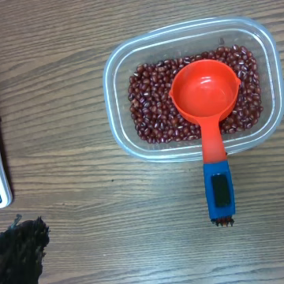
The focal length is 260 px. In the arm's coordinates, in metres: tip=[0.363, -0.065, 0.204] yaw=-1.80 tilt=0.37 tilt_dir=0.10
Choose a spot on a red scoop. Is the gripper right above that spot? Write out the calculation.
Red scoop: at (206, 90)
Spot straight below the gripper: (196, 157)
Offset right in the image ≈ 0.011 m
Offset up in the image ≈ 0.073 m
Image right, in the arm's axes = (cos(yaw), sin(yaw)) = (cos(-1.80), sin(-1.80)) = (-0.227, -0.974)
Image up, in the arm's axes = (-sin(yaw), cos(yaw)) = (0.974, -0.227)
Move = offset right × image right + offset up × image up = 0.011 × (-0.227, -0.974) + 0.073 × (0.974, -0.227) = (0.069, -0.027) m
New position = tip + move = (0.363, -0.065) + (0.069, -0.027) = (0.432, -0.092) m
Length of the move = √(0.069² + (-0.027)²) = 0.074 m
Lined up (within 0.02 m)? 0.074 ≥ 0.02, so no
